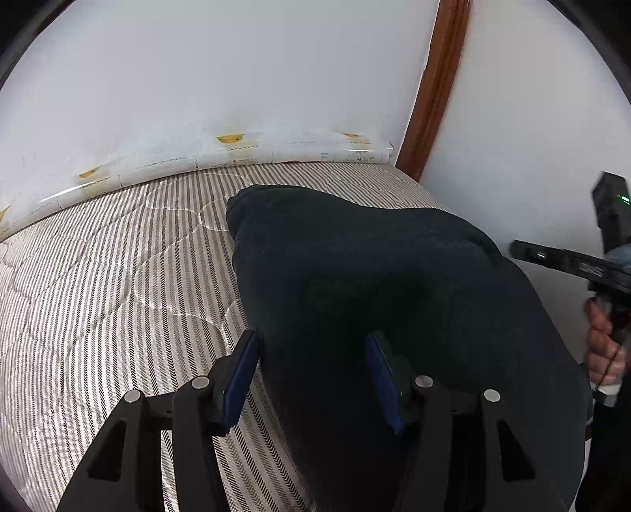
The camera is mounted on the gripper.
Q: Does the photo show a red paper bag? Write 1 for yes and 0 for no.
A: 0
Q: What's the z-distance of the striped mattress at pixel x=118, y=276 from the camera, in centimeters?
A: 17.6 cm.
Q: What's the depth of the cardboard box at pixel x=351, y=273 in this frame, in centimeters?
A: There isn't a cardboard box in this view.
